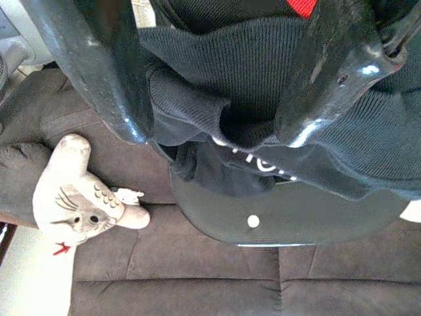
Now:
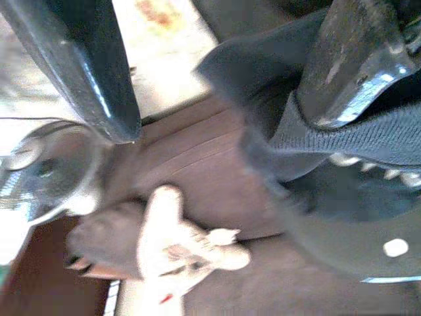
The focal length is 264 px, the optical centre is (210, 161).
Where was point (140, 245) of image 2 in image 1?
[37, 189]
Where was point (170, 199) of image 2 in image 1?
[77, 149]
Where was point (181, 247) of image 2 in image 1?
[82, 199]
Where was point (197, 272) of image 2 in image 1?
[96, 226]
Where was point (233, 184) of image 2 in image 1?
[145, 147]
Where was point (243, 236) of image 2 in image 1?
[146, 200]
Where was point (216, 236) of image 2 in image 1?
[121, 195]
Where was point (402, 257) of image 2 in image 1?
[255, 229]
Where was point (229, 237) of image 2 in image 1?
[133, 198]
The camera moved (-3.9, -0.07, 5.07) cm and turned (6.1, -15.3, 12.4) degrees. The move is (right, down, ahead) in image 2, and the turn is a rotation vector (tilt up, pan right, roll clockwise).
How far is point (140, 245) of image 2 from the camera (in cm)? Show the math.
In image 1: (37, 189)
Lens distortion: small
With the camera's turn undone = (37, 189) rotated by (-6.1, 15.3, -12.4) degrees = (133, 239)
Parallax in x = 133 - 140 = -7 px, too small to triangulate
Estimated depth ≈ 77.3 cm
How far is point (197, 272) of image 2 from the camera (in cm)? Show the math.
In image 1: (96, 226)
Lens distortion: small
With the camera's turn undone = (96, 226) rotated by (-6.1, 15.3, -12.4) degrees = (188, 266)
Parallax in x = 188 - 197 = -9 px, too small to triangulate
Estimated depth ≈ 85.3 cm
